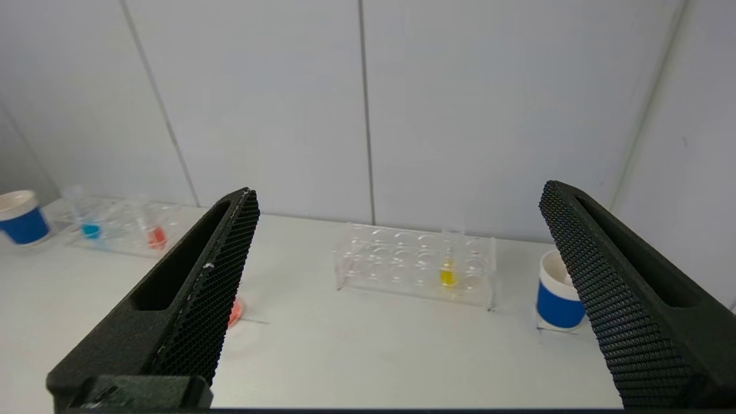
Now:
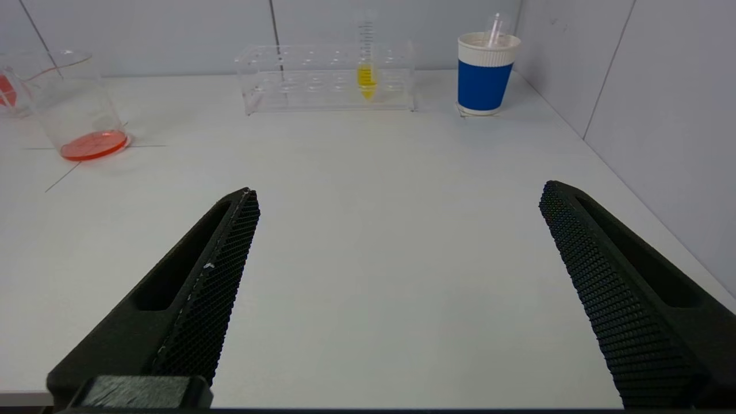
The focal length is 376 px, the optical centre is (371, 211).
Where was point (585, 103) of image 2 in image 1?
hidden
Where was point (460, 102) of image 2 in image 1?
[538, 311]
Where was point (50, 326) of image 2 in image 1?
out of view
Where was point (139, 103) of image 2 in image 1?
[252, 259]
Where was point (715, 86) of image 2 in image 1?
out of view
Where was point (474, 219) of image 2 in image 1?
out of view
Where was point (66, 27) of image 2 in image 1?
[207, 180]
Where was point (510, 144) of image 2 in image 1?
[585, 384]
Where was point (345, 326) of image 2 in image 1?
out of view
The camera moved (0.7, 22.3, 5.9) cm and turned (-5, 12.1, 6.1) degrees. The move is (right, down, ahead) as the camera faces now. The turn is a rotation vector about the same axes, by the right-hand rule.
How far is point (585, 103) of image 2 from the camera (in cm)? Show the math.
Same point in image 1: hidden, so can't triangulate
Estimated depth ≈ 44.2 cm
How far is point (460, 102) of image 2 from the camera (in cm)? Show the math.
Same point in image 1: (538, 311)
Lens distortion: small
Without the rotation = (538, 311) rotated by (5, -12.1, -6.1) degrees = (455, 258)
Shift in y = 258 - 102 = 156 px
Pixels from centre = 258 - 211 = 47 px
Depth = (focal length · move down - pixels from centre · move ahead) / shift = (376 · 22.3 - 47 · 5.9) / 156 = (8384.8 - 277.3) / 156 = 8107.5 / 156 = 52.0 cm
